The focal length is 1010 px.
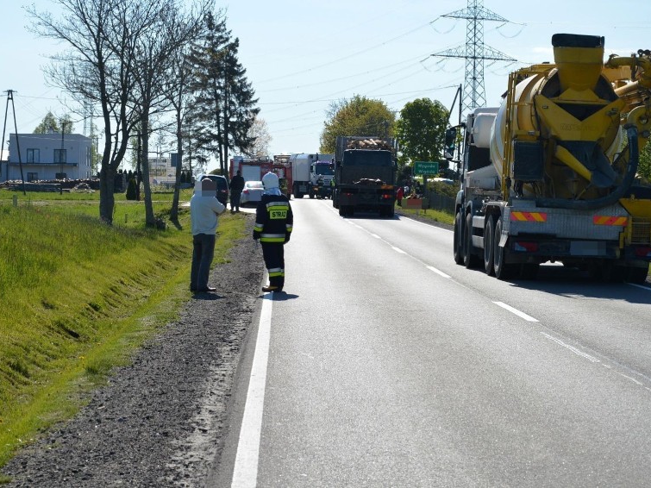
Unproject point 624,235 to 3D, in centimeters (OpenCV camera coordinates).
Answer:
(516, -14, 1744)

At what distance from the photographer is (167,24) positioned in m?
34.1

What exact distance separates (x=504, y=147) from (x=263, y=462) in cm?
1408

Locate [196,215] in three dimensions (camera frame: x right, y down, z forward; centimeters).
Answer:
(-209, -45, 1639)

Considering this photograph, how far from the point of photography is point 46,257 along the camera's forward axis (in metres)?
15.8

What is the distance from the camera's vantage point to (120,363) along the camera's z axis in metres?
10.2

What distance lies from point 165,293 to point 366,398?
9268mm

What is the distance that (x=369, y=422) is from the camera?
7287 millimetres

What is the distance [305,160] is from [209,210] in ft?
205

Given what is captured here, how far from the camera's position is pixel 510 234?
17769 millimetres

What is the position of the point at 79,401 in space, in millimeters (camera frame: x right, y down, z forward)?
(-2038, 1305, 8425)

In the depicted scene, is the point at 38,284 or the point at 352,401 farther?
the point at 38,284

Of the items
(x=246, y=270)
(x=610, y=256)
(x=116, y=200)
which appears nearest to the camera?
(x=610, y=256)

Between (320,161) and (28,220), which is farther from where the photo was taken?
(320,161)

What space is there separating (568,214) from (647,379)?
908 cm

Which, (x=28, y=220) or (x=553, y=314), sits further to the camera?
(x=28, y=220)

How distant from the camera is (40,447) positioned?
6.88 m

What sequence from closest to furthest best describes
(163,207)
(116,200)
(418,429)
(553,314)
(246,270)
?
1. (418,429)
2. (553,314)
3. (246,270)
4. (163,207)
5. (116,200)

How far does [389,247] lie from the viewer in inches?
1115

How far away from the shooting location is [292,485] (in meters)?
5.77

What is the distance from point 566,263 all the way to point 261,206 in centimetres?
626

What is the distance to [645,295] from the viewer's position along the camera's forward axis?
648 inches

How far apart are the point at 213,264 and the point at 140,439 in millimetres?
15491
